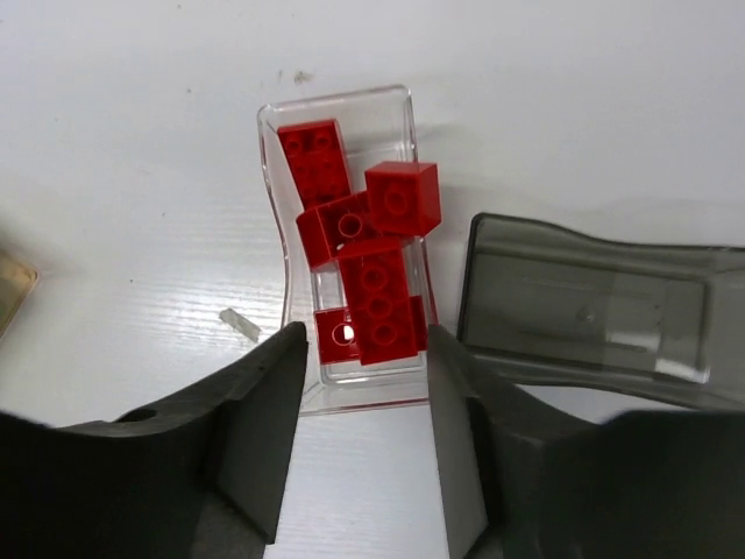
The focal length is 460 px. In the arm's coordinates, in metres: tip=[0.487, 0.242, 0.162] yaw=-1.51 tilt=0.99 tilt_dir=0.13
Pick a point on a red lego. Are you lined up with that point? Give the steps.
Red lego: at (402, 186)
Spot straight below the gripper: (392, 332)
Gap right in the image ≈ 0.007 m
Gap up in the image ≈ 0.069 m
Image right, in the arm's axes = (cos(yaw), sin(yaw)) = (cos(-1.51), sin(-1.51)) = (0.061, -0.998)
Image up, in the arm's axes = (-sin(yaw), cos(yaw)) = (0.998, 0.061)
Move = gap right × image right + gap up × image up = 0.007 × (0.061, -0.998) + 0.069 × (0.998, 0.061) = (0.069, -0.003) m
Target = tip + move = (0.487, 0.242) + (0.069, -0.003) = (0.556, 0.239) m
Distance to move = √(0.069² + (-0.003)²) = 0.069 m
Lined up (within 0.02 m)? 0.069 ≥ 0.02, so no
